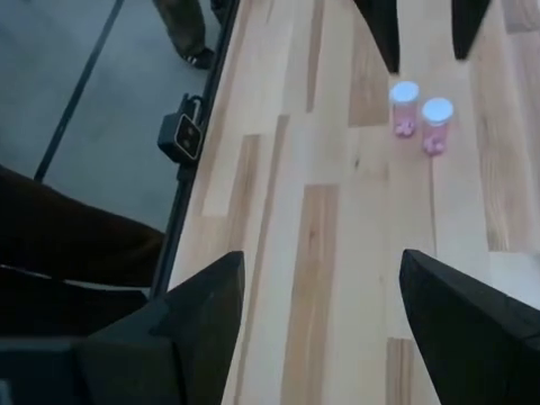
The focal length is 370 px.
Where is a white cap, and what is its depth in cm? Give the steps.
Pixel: (437, 111)
Edge pixels: (422, 111), (453, 111)
Size in pixels = 453 - 422 = 31 px
Actual size ≈ 2.7 cm
Distance from the camera = focal length · actual size / size in pixels = 370 · 2.7 / 31 = 32.2 cm
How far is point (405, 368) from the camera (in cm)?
30.2
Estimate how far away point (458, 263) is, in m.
0.325
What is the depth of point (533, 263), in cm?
30.8
